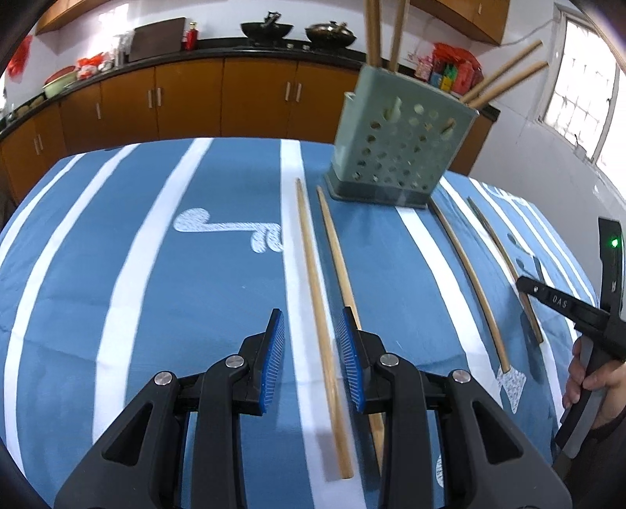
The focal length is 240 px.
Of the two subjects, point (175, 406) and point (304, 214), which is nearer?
point (175, 406)

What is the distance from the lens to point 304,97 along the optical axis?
1.10 m

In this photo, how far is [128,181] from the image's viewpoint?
21.8 centimetres

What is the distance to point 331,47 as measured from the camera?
1.07 m

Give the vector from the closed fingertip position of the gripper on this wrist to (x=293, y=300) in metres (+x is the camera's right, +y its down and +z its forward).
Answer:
(-0.013, -0.004, 0.032)

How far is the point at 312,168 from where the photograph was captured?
0.956 feet

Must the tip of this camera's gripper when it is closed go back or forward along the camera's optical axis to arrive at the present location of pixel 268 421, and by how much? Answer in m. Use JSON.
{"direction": "back", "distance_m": 0.025}

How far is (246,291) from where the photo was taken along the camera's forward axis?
159mm

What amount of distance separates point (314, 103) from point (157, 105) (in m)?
0.88

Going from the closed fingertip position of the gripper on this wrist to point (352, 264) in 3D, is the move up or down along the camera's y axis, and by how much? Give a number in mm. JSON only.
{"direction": "up", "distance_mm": 27}

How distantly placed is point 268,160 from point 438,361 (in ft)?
0.93

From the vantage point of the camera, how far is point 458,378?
6.2cm

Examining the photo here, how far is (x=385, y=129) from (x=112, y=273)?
0.26 m

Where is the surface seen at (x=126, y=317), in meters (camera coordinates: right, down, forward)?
(-0.126, 0.042, 0.124)

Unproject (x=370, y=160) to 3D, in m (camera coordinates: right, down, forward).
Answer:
(0.058, -0.093, 0.221)

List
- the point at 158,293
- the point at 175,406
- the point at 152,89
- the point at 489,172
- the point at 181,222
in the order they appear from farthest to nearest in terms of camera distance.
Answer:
the point at 489,172, the point at 152,89, the point at 181,222, the point at 158,293, the point at 175,406

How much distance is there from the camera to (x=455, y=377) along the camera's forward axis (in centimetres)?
6.3

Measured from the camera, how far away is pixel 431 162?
0.23m

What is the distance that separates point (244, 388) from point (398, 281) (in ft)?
0.51

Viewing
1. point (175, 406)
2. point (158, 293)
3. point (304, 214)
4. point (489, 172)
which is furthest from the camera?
point (489, 172)

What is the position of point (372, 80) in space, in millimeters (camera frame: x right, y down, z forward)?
(49, -142, 155)

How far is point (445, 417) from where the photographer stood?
0.06 meters

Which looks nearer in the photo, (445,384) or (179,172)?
(445,384)

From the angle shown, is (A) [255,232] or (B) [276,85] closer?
(A) [255,232]

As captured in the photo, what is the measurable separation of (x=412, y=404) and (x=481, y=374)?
0.474 feet

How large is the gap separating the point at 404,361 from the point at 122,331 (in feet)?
0.53

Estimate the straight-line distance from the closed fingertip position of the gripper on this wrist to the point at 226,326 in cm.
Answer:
5.5
